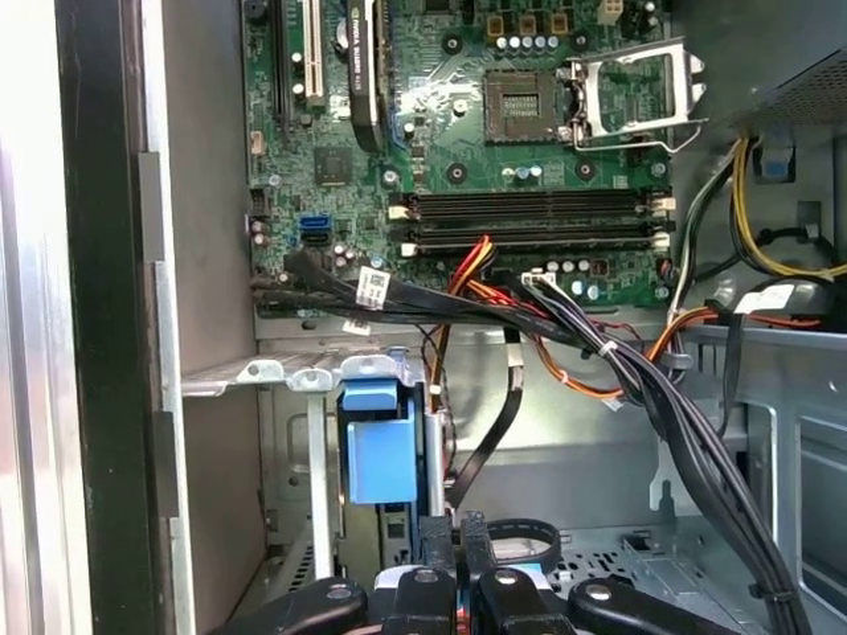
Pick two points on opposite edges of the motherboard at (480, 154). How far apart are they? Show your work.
True size ≈ 24.1 cm
Endpoints: (249, 154), (666, 154)
Size in pixels = 666 - 249 = 417 px
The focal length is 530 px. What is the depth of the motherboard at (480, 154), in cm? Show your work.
Depth = focal length · true size / size in pixels = 530 · 24.1 / 417 = 30.6 cm
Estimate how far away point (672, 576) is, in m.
0.28
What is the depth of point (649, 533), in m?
0.33
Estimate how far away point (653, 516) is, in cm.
32.9
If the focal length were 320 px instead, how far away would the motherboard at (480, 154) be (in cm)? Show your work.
Depth = focal length · true size / size in pixels = 320 · 24.1 / 417 = 18.5 cm
